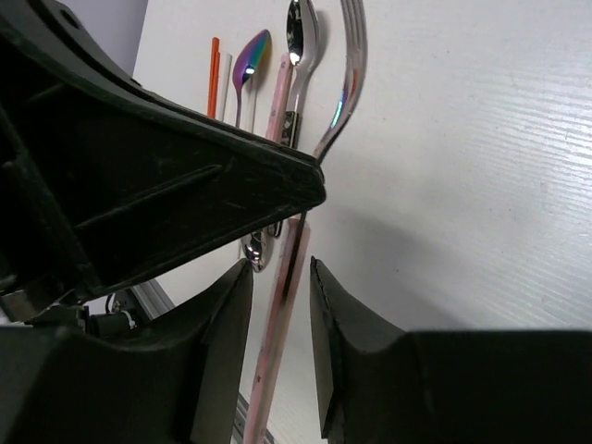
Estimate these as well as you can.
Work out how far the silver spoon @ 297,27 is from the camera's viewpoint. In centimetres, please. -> 30.5 centimetres
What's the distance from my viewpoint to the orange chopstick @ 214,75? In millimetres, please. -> 438 millimetres
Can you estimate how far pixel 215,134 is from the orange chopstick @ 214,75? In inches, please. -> 14.4 inches
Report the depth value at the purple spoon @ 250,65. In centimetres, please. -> 36.0 centimetres
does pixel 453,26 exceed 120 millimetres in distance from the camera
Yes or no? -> yes
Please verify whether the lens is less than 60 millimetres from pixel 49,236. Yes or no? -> no
